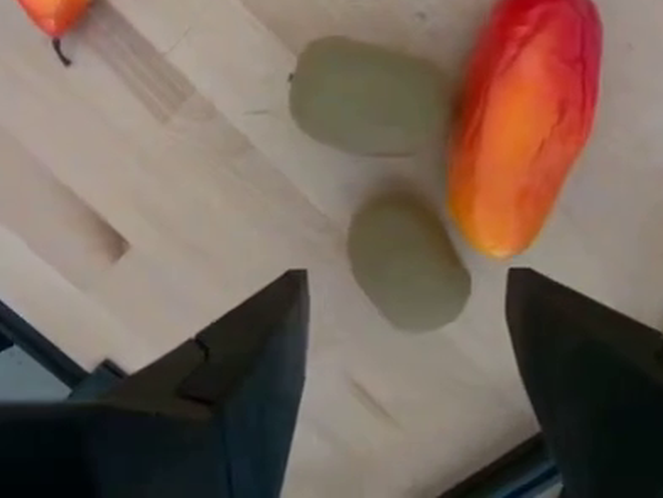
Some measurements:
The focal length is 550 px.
Query: Would the horizontal pixel coordinate of the centre be smaller than that of the big glossy red-orange oval fruit at column 528, row 98?
Result: yes
Query: Which way would a fan aimed from the big glossy red-orange oval fruit at column 528, row 98 at the brownish-green oval fruit at column 371, row 93 push the air, right or left as seen by the camera?
Result: left
